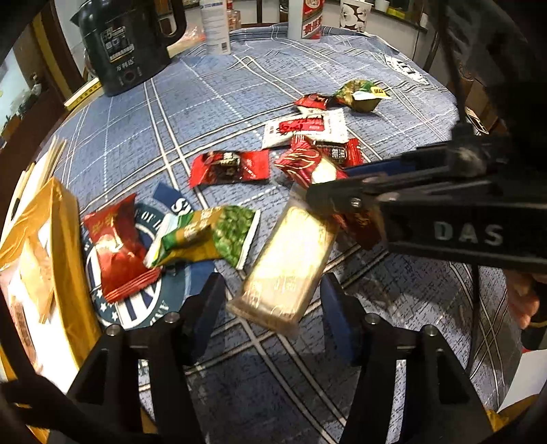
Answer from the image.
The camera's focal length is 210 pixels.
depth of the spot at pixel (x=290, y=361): 104 mm
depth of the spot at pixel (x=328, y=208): 112 mm
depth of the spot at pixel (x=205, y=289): 97 mm
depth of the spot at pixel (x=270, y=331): 112 mm
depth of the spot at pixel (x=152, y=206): 149 mm
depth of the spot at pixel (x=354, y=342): 65 mm
